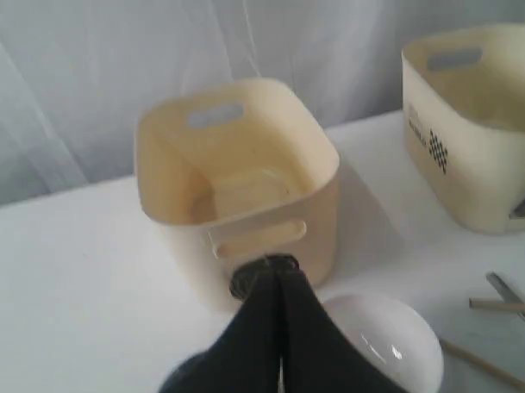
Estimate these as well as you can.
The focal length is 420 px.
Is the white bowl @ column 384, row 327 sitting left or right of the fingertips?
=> right
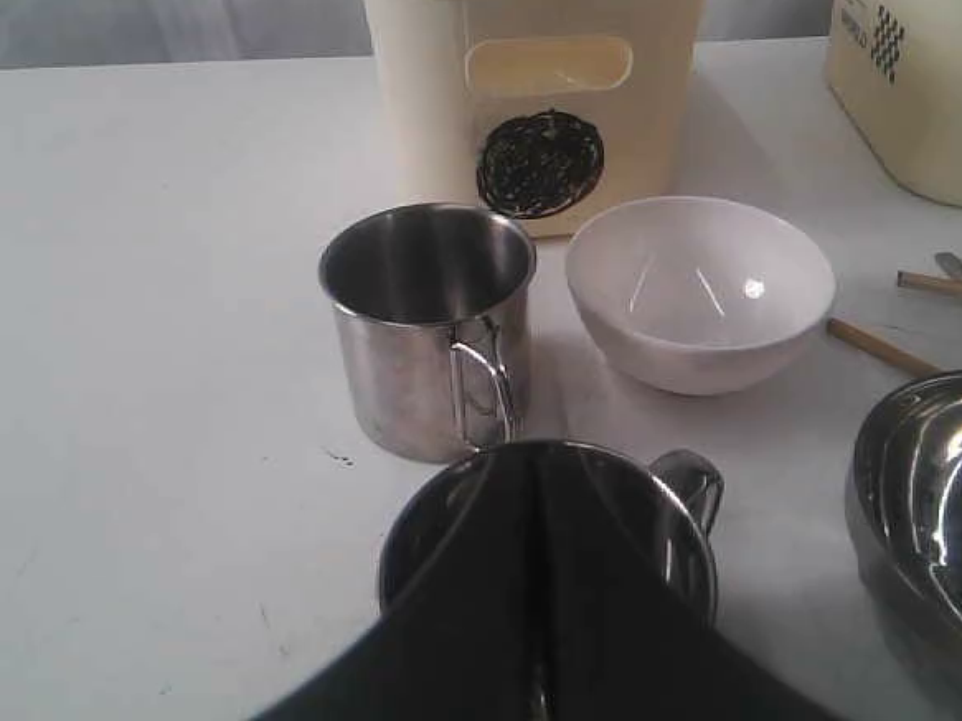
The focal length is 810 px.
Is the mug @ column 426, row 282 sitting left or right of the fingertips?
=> left
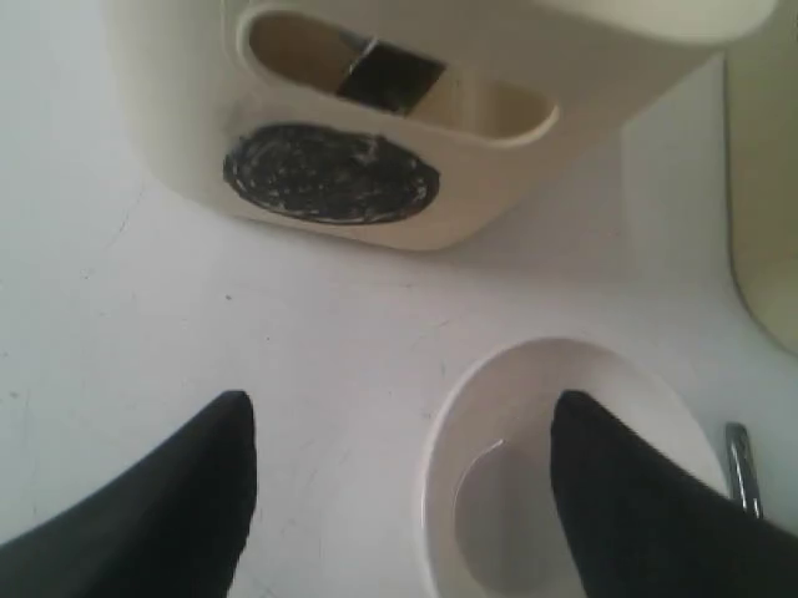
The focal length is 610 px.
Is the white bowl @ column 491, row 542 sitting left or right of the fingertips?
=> right
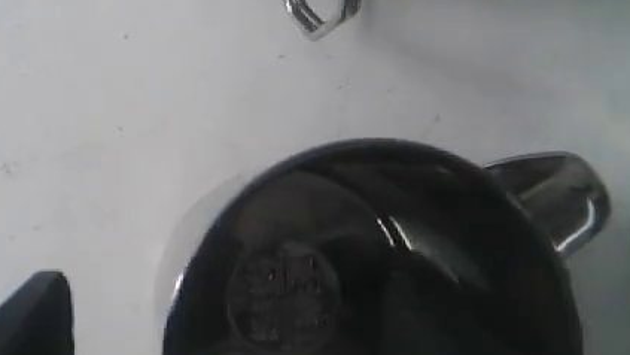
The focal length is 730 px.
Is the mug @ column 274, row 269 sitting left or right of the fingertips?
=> right
